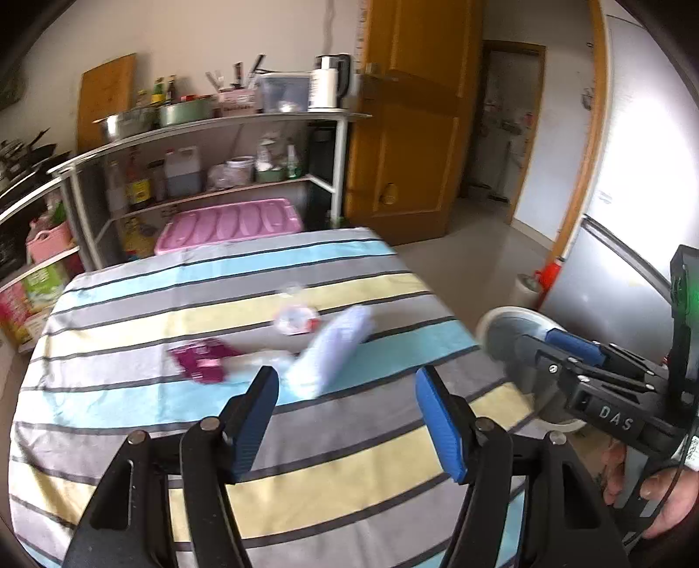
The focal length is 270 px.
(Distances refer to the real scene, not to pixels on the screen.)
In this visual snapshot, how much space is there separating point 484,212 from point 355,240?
100.47 inches

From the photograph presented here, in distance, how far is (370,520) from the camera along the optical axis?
13.9 cm

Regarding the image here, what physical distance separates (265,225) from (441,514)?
0.934 meters

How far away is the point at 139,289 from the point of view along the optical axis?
0.299m

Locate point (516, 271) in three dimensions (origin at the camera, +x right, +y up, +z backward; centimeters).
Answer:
(112.0, 19.1, -150.4)

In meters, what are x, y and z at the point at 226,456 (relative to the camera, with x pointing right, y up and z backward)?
(-0.034, -0.044, -0.062)

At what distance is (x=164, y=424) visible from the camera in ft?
0.567

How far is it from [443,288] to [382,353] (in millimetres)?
1098

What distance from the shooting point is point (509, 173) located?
113.70 inches

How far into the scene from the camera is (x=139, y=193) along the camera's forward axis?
2.684ft

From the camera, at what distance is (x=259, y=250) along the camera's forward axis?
396 millimetres

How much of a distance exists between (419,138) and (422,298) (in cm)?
119.1

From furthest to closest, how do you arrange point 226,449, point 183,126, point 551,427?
point 183,126, point 551,427, point 226,449

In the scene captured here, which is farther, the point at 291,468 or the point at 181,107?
the point at 181,107

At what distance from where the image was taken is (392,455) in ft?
0.592

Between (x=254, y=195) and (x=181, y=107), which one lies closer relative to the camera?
(x=181, y=107)

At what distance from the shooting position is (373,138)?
1.056 m

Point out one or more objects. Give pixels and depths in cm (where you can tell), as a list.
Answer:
- red-and-white cup (295,321): 28.5 cm
- door (410,113): 104.0 cm
- striped table (306,279): 34.7 cm
- shelves (209,130)
- striped tablecloth (306,472): 16.6 cm
